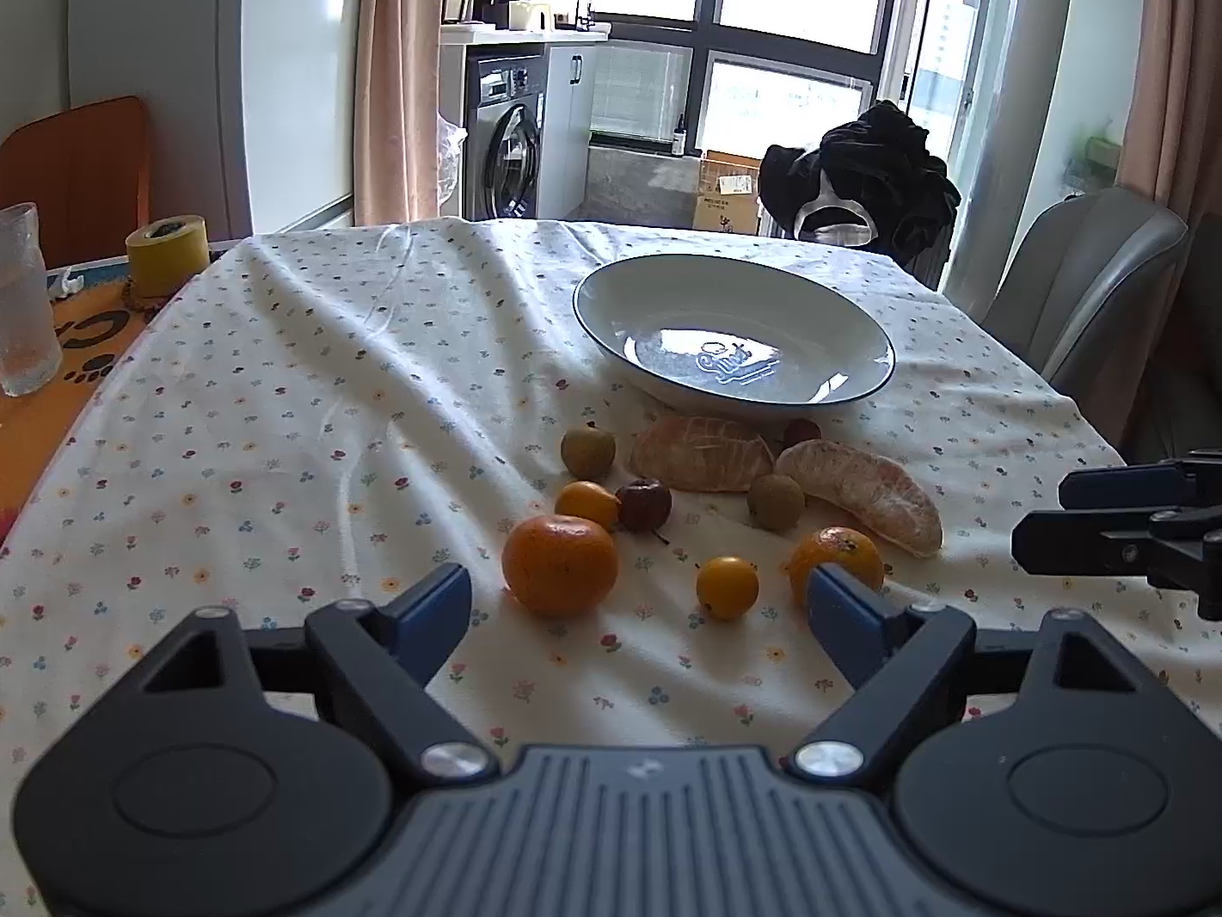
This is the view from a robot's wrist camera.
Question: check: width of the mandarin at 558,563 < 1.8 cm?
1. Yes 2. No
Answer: 2. No

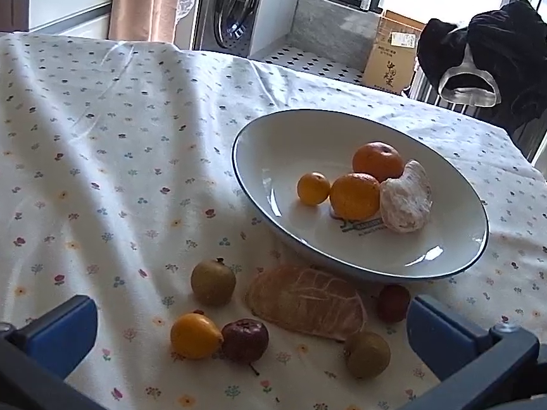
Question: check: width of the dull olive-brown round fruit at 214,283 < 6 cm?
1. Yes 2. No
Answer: 1. Yes

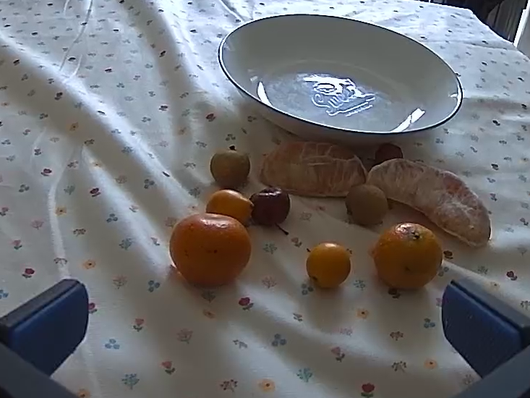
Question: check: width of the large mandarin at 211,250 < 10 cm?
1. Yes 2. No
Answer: 1. Yes

